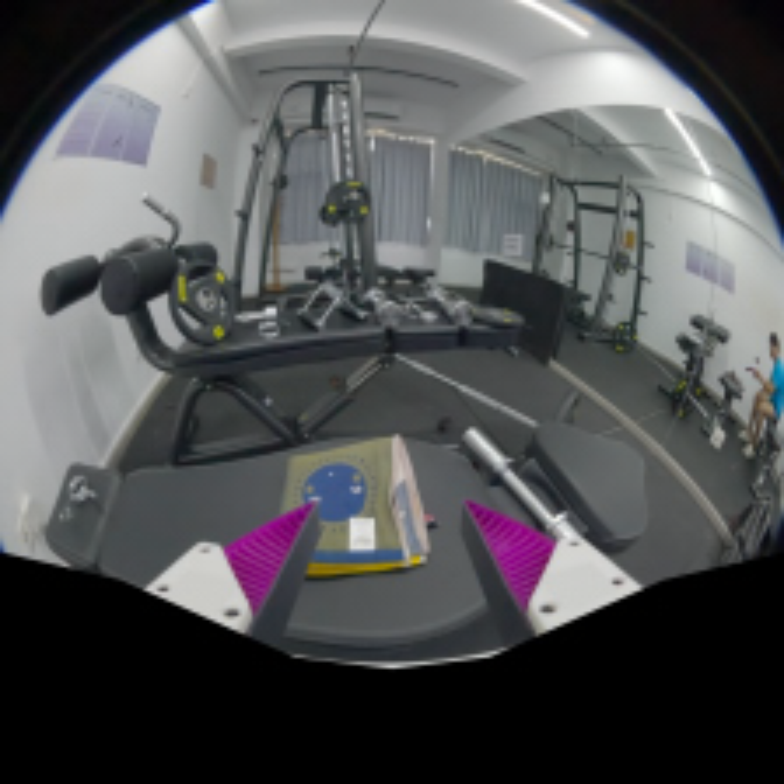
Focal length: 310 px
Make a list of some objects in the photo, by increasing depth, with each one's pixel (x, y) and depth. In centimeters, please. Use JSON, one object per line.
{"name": "black weight bench", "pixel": [159, 260], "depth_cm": 53.8}
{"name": "chrome dumbbell handle", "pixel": [481, 449], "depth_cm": 61.2}
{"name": "black weight plate", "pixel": [201, 299], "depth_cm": 72.4}
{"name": "black weight plate", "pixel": [495, 316], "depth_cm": 99.2}
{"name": "black flat panel", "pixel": [537, 299], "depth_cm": 234.7}
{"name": "black weight plate", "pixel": [624, 337], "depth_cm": 297.1}
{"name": "gray curtain", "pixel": [400, 169], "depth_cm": 377.5}
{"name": "gray curtain", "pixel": [488, 201], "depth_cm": 427.3}

